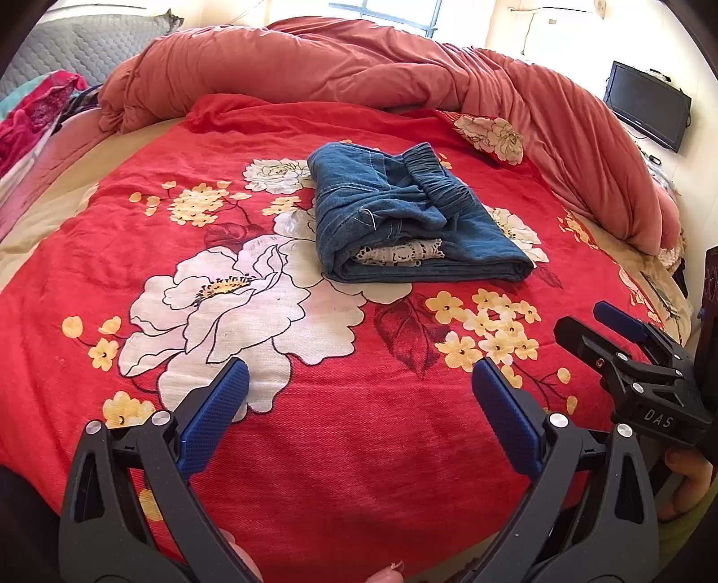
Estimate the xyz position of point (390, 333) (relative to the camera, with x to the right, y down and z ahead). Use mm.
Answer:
(18, 27, 154)

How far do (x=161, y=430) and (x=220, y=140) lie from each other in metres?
0.452

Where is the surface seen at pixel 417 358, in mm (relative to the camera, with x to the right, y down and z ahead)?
(32, 39, 142)

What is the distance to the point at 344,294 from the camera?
17.3 centimetres

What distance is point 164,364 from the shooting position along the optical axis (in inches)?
4.37

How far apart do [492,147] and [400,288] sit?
0.467 m

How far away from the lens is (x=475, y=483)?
9.6 cm

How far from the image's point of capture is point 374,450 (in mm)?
104

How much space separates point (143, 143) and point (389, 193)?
1.837 ft

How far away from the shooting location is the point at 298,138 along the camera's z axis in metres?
0.417

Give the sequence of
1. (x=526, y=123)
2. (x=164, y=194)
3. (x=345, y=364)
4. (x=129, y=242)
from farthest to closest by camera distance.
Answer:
(x=526, y=123), (x=164, y=194), (x=129, y=242), (x=345, y=364)

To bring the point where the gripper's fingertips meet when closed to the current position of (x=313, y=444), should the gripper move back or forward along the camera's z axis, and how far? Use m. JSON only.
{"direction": "back", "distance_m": 0.029}

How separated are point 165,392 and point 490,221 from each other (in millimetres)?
305

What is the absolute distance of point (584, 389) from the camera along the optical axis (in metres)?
0.135

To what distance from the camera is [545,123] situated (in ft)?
1.570

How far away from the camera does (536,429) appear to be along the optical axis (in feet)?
0.203

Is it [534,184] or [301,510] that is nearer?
[301,510]

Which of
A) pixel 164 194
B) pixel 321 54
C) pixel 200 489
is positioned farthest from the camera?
pixel 321 54

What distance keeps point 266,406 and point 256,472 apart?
0.100ft

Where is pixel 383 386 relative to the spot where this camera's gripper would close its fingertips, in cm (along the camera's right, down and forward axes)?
(1.2, 1.3, -0.4)

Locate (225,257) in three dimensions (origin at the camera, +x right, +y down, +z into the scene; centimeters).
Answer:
(-9.5, -2.1, 18.1)

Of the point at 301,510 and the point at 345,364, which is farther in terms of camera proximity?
the point at 345,364

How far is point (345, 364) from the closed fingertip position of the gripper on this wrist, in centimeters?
0.7

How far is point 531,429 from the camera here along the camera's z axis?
63mm

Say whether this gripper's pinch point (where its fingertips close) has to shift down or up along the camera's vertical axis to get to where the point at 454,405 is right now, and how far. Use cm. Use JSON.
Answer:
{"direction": "down", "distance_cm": 2.5}

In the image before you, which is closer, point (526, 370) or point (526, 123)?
point (526, 370)

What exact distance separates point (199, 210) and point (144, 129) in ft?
1.835
